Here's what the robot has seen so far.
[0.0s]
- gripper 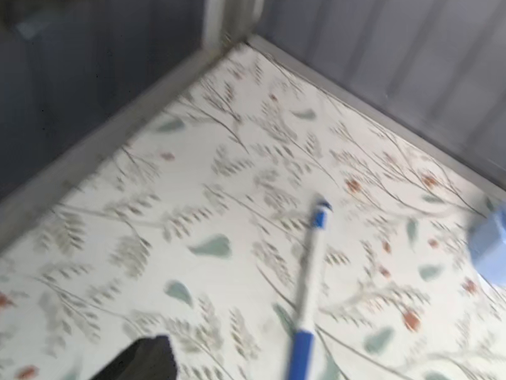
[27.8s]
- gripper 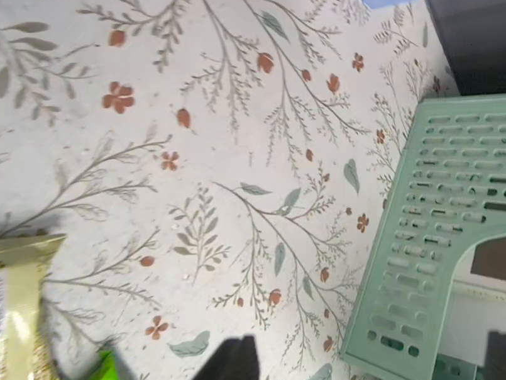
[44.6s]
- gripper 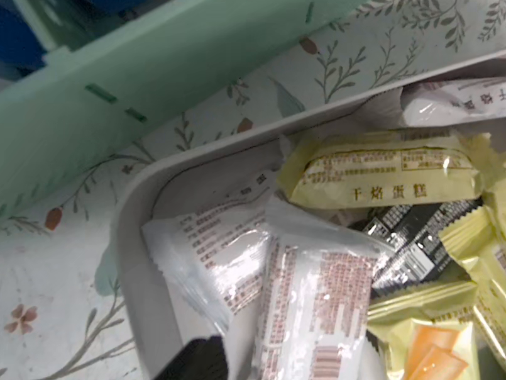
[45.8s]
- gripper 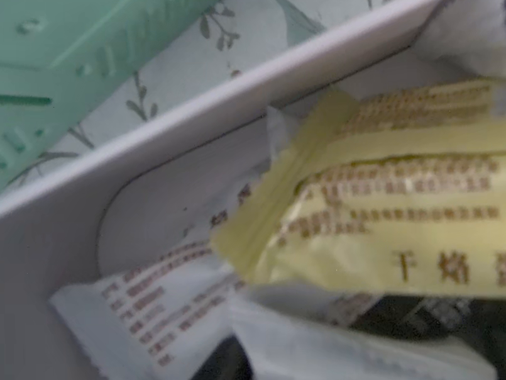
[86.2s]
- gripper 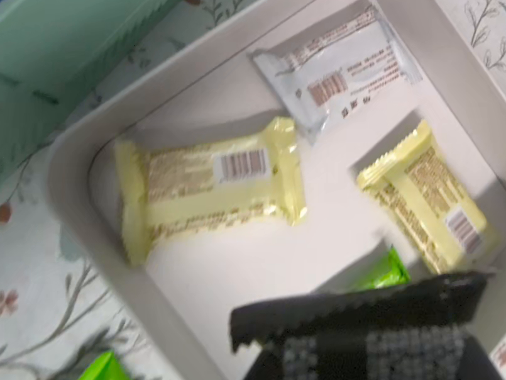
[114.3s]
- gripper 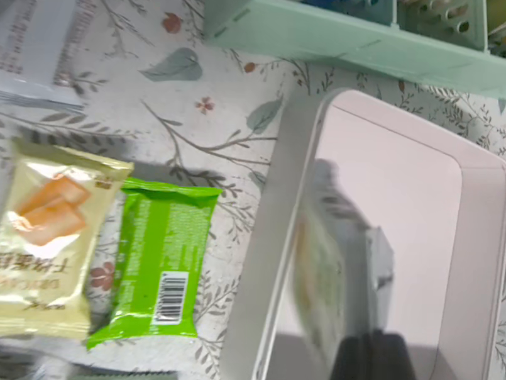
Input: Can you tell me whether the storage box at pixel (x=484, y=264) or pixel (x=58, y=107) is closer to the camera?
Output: pixel (x=58, y=107)
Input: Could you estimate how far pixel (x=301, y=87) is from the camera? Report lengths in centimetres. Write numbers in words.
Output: thirty centimetres
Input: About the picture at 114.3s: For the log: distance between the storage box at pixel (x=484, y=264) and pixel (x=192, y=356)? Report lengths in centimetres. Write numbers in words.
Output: twenty-two centimetres
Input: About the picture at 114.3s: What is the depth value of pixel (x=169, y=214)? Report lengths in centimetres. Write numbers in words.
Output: twenty-six centimetres
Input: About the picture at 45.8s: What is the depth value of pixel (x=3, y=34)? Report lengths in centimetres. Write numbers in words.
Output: eight centimetres
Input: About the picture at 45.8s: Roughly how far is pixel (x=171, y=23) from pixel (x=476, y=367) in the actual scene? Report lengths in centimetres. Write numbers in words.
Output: ten centimetres
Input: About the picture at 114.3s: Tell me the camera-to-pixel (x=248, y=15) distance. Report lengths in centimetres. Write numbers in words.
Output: twenty-one centimetres
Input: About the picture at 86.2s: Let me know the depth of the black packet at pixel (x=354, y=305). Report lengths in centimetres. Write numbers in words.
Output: nine centimetres
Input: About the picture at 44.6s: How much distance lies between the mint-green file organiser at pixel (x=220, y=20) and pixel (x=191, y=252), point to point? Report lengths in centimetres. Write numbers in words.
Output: nine centimetres
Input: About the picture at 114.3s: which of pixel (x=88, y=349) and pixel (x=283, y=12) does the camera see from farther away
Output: pixel (x=88, y=349)
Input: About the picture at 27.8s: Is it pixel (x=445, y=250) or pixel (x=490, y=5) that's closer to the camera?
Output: pixel (x=445, y=250)
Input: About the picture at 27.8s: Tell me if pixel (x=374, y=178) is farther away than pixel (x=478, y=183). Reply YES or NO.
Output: YES
